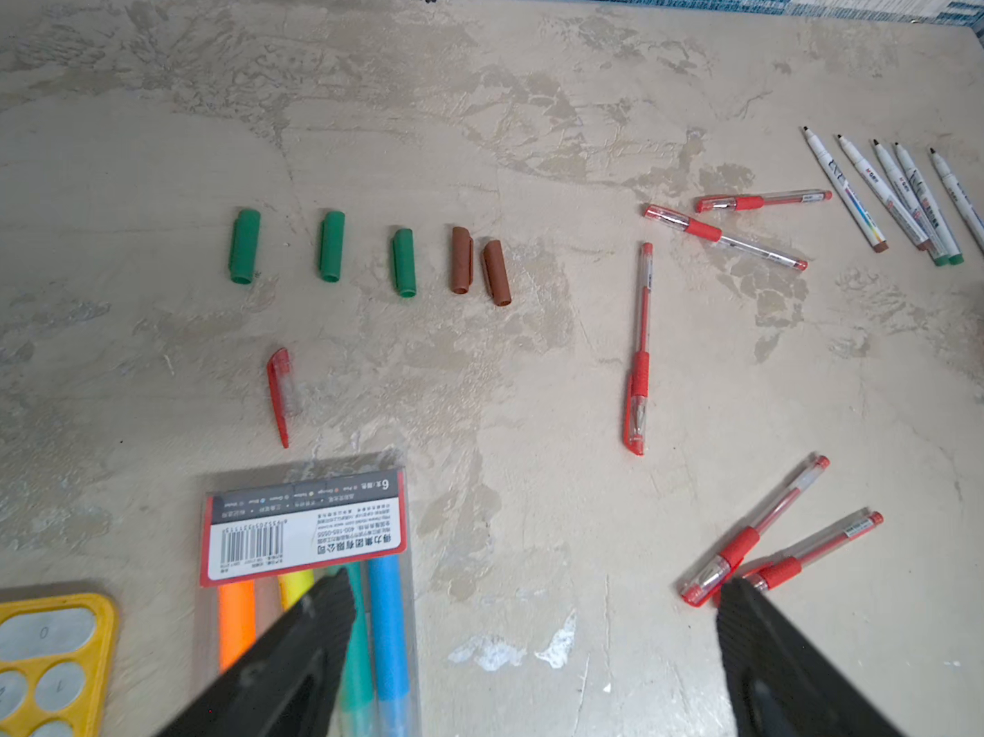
### how much do we shift the wrist sideways to center the fingers on the loose red cap at (278, 396)
[m] Reply in plain English.
Just about 0.142 m to the left.

### Where does the highlighter pack at (306, 534) sit laterally compared with the fingertips in m? Reply in plain English.
I'd say 0.113 m to the left.

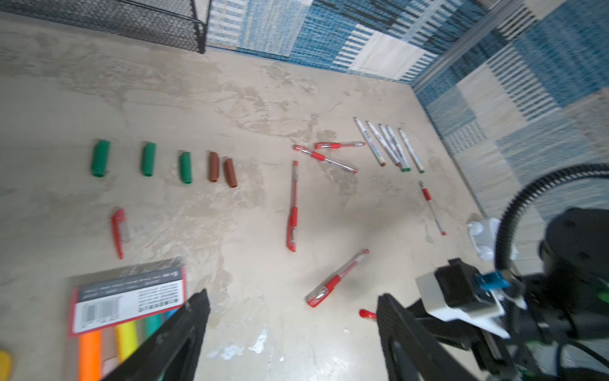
### how much do we shift the wrist sideways to center the fingers on the slim red cap at (119, 230)
[m] Reply in plain English.
Just about 0.195 m to the left.

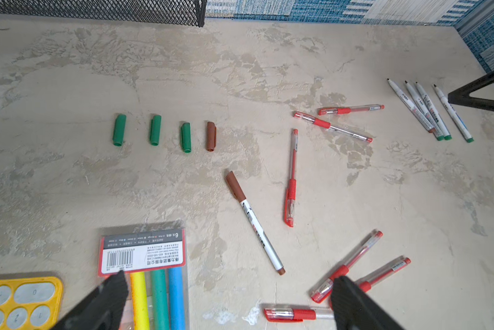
### how much do we shift the wrist sideways to center the fingers on the capped white pen at (256, 223)
[m] Reply in plain English.
Just about 0.034 m to the right.

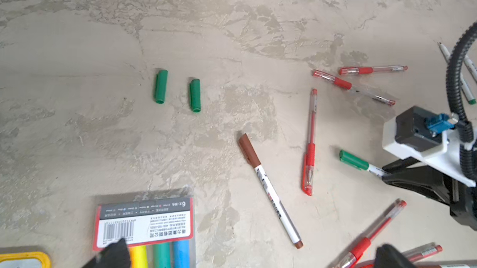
### how much do we shift the wrist sideways to center the fingers on the brown-capped pen at (269, 190)
[m] Reply in plain English.
Just about 0.020 m to the right.

